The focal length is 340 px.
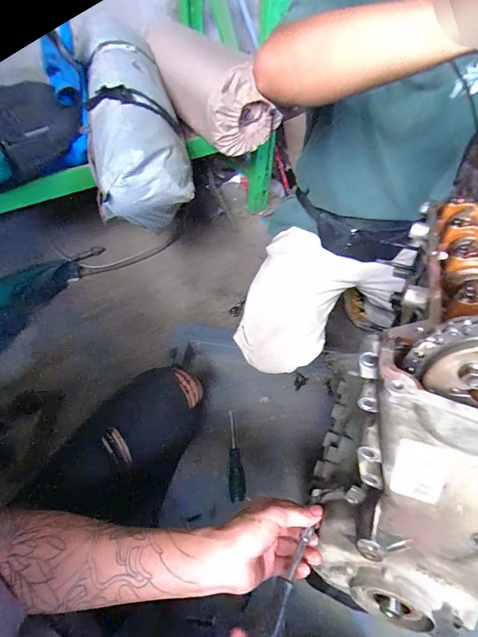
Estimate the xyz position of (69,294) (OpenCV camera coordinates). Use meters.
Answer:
(-0.546, -0.078, 1.089)

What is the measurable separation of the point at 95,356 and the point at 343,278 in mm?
722

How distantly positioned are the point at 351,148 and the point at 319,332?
0.36 meters

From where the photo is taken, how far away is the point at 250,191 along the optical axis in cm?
137.0

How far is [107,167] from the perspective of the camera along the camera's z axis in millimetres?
679

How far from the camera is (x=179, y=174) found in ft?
2.52

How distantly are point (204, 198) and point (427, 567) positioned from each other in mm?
1268

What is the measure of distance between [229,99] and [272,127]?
16.9 centimetres

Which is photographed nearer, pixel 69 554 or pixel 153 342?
pixel 69 554

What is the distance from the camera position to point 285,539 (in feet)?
1.35

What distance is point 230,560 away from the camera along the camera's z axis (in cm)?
34.5

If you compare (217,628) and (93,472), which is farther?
(93,472)

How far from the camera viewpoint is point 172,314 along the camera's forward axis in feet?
3.58

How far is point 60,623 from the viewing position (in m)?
0.36

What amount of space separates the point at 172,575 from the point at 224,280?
0.90 metres

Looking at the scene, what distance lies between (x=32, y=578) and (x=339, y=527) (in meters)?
0.30

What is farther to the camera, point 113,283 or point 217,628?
point 113,283

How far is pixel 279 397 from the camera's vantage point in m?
0.79

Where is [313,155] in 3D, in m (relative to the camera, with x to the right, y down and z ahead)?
(0.155, -0.339, 0.699)

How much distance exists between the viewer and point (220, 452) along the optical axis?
0.70m

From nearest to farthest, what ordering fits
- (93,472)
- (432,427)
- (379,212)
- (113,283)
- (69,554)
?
(432,427) < (69,554) < (93,472) < (379,212) < (113,283)

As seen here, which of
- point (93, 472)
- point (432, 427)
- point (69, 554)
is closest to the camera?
point (432, 427)

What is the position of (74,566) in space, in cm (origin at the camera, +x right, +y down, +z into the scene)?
(-15.7, 23.7, 32.2)
